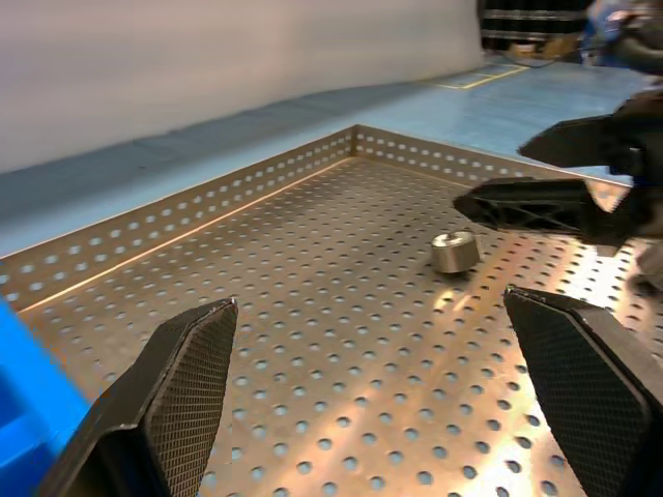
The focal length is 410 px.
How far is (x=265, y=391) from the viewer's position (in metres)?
0.214

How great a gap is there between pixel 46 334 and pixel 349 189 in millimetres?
288

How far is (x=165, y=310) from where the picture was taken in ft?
0.876

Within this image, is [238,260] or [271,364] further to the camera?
[238,260]

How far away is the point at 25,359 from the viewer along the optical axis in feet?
0.537

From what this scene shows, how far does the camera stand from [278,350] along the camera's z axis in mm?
241

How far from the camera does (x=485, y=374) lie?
0.741 ft

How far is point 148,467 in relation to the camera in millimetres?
62

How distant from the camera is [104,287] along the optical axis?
29.1cm

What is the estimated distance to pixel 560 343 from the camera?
3.17 inches

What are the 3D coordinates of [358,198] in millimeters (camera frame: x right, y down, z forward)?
(26, -55, 407)

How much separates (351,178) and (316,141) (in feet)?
0.188

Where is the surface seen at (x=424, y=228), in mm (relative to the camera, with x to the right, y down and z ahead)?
(80, -21, 356)

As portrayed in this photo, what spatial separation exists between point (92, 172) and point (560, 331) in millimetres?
534

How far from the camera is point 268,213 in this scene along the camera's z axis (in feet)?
1.251

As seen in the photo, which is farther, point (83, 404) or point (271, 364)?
point (271, 364)

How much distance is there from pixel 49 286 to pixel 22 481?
16.7 centimetres

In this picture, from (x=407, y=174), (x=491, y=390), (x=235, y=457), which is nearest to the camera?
(x=235, y=457)

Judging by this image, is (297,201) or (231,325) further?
(297,201)

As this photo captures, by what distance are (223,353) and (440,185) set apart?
1.246 ft

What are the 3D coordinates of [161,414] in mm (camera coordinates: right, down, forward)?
(-27, 26, 64)

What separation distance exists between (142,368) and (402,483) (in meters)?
0.147

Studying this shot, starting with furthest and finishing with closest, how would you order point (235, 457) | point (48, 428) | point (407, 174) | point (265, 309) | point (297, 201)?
point (407, 174) > point (297, 201) > point (265, 309) > point (235, 457) > point (48, 428)
